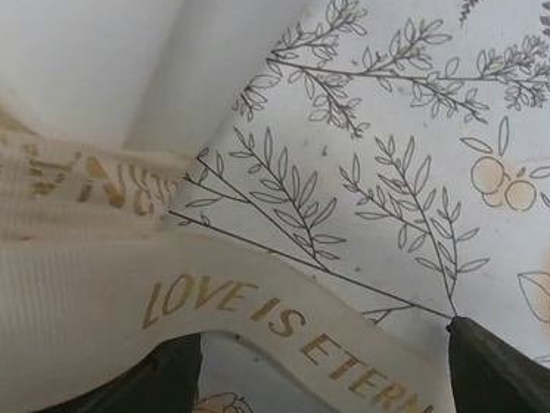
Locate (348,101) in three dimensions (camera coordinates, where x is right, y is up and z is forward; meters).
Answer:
(0.019, 0.026, 0.148)

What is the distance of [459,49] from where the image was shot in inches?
5.76

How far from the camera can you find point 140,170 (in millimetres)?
109

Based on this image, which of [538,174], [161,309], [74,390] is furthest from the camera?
[538,174]

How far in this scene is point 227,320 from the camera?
0.145 m

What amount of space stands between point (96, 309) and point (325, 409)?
0.079 m

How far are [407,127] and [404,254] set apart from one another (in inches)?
1.29

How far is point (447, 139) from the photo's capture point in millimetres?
148

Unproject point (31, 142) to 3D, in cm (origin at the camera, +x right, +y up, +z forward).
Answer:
(-3.6, 0.9, 9.2)

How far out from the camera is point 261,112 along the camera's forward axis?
0.149 metres

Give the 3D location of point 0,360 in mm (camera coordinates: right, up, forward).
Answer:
(-41, -23, 89)

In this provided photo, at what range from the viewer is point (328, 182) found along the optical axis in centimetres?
15.0

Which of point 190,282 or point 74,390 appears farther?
point 190,282

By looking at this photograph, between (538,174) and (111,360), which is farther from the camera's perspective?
(538,174)

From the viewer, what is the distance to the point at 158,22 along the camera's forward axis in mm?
102

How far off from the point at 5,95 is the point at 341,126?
8.2 cm

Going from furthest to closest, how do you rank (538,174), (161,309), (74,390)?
(538,174), (161,309), (74,390)

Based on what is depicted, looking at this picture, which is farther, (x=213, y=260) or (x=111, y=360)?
(x=213, y=260)

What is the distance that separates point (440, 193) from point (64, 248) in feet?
0.308

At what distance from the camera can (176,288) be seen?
124mm

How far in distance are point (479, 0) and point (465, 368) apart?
91 millimetres

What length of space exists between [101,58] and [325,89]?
66 mm

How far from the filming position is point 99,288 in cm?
10.1
